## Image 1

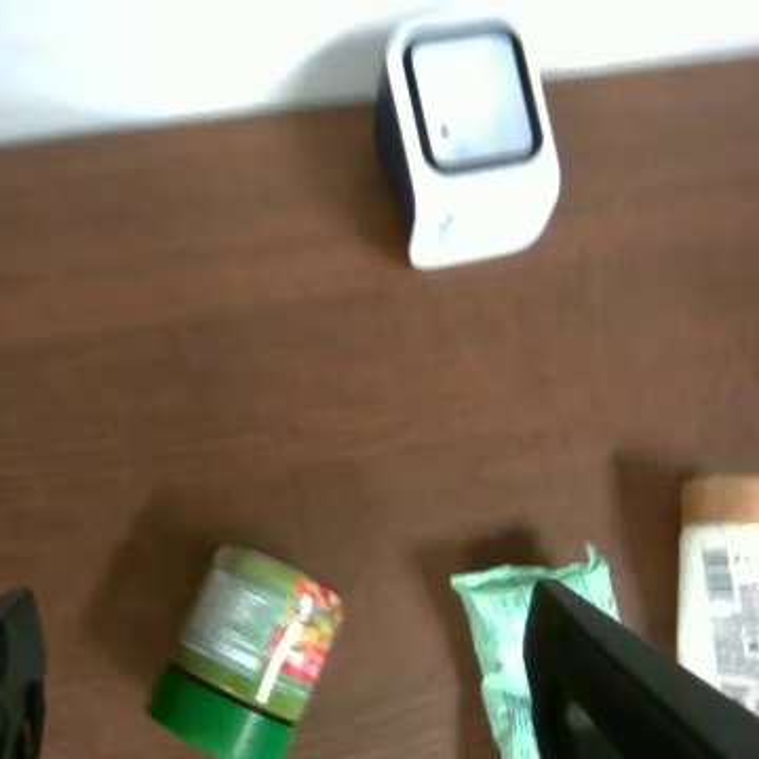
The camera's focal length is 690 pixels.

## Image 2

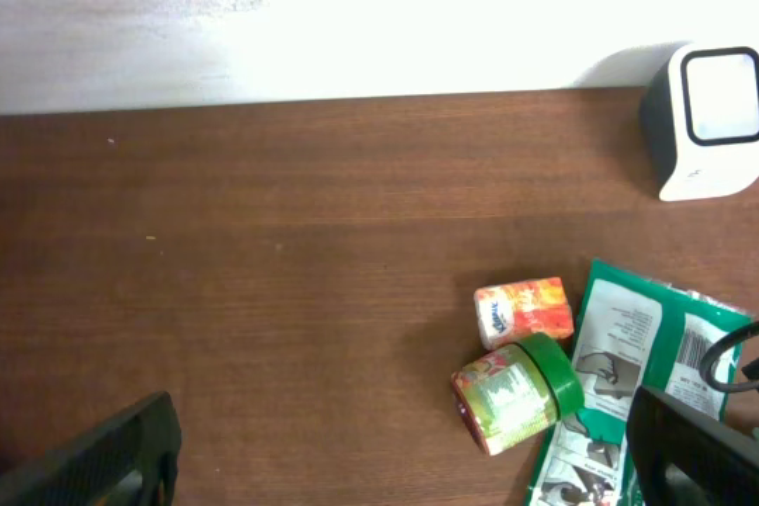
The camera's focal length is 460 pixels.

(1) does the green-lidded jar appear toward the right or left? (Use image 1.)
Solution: left
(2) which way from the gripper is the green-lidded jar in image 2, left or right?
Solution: right
